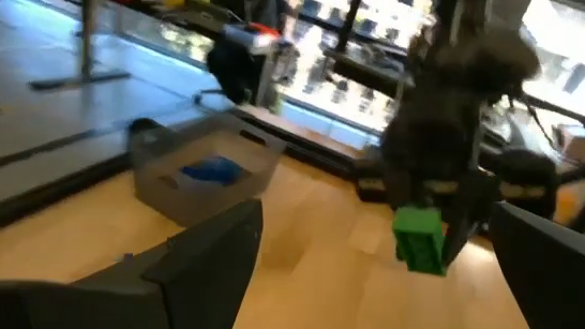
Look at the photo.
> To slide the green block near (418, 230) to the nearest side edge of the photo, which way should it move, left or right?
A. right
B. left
A
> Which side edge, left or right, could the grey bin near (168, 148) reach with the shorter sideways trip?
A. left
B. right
A
